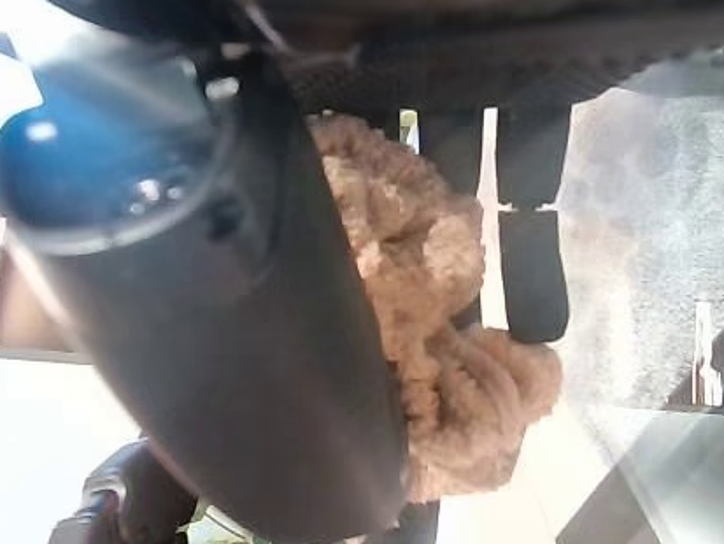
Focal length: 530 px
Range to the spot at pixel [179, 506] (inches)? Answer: 6.6 inches
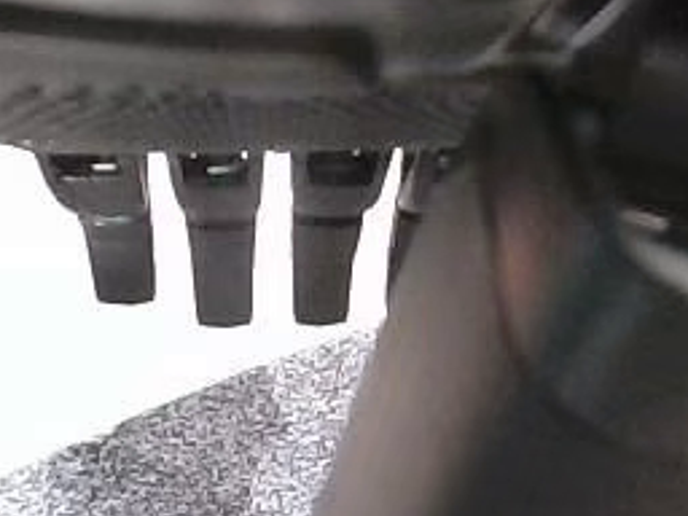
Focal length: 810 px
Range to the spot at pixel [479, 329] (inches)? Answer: 1.9 inches
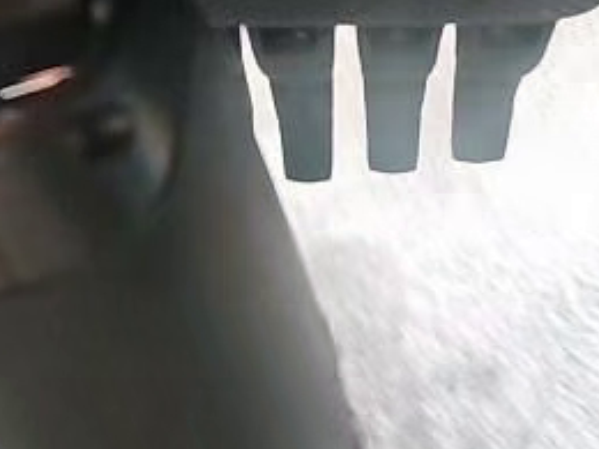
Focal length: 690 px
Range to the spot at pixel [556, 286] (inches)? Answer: 21.6 inches
